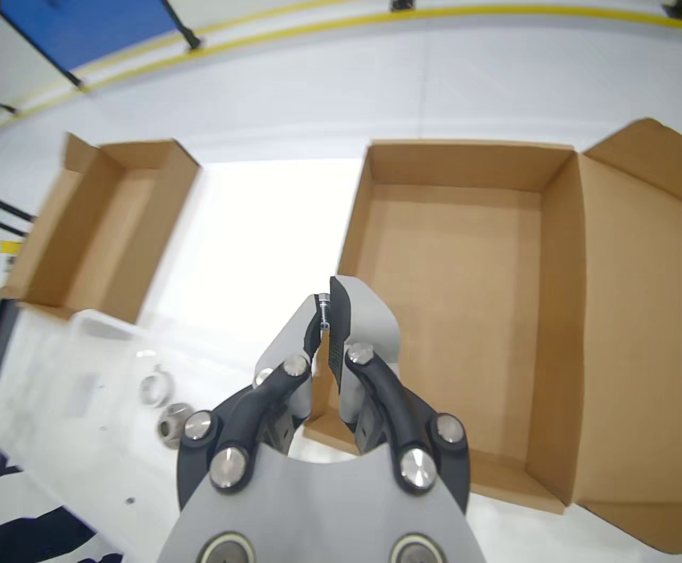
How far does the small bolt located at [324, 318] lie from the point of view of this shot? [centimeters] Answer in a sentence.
Seen from the camera, the small bolt located at [324, 318] lies at a depth of 12.1 centimetres.
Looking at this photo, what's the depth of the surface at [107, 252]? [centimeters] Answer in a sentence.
The distance between the lens and the surface at [107, 252] is 46.4 centimetres.
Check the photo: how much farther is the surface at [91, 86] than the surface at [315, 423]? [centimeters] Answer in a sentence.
Along the depth axis, the surface at [91, 86] lies beyond the surface at [315, 423] by 174.0 centimetres.
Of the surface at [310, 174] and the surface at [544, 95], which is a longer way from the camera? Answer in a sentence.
Comparing how far the surface at [310, 174] and the surface at [544, 95] are from the camera, the farther is the surface at [544, 95].
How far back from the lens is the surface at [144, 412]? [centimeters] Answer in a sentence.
The range from the camera to the surface at [144, 412] is 34.4 centimetres.
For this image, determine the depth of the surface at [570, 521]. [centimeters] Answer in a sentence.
Judging by eye, the surface at [570, 521] is 20.8 centimetres from the camera.
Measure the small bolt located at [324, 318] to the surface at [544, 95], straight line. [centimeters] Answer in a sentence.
In the real scene, the small bolt located at [324, 318] and the surface at [544, 95] are separated by 154.8 centimetres, point to point.
